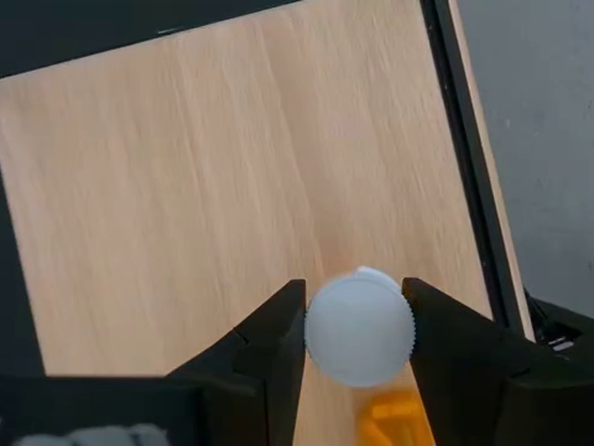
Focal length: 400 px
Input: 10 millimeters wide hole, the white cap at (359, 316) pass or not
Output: no
